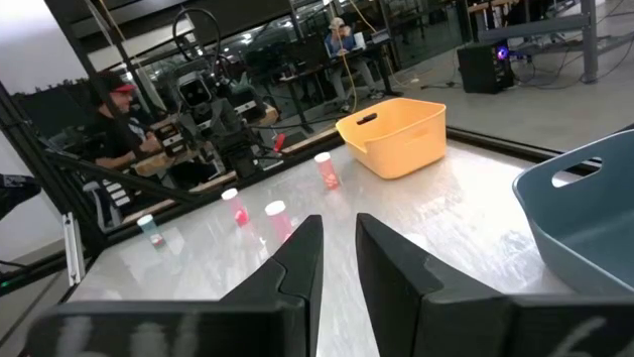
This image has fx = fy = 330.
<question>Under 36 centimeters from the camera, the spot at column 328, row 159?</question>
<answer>No.</answer>
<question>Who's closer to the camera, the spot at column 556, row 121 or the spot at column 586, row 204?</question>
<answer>the spot at column 586, row 204</answer>
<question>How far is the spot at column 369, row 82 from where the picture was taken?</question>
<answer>That's 427 centimeters.</answer>
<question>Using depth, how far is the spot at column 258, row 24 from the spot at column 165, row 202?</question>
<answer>Looks like 403 centimeters.</answer>
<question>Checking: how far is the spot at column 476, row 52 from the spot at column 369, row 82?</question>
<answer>Around 140 centimeters, point to point.</answer>
